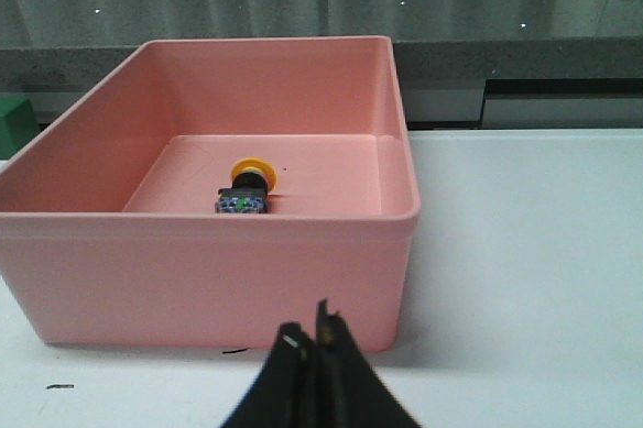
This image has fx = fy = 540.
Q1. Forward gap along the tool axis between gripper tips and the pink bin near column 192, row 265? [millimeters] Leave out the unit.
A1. 156

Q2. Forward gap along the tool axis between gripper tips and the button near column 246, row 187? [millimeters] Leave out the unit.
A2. 307

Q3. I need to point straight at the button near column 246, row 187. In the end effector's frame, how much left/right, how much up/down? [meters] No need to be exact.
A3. left by 0.05, down by 0.06

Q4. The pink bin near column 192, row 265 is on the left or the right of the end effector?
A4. left

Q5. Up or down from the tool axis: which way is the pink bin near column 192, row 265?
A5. down

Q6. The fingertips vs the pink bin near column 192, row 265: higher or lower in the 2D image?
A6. lower

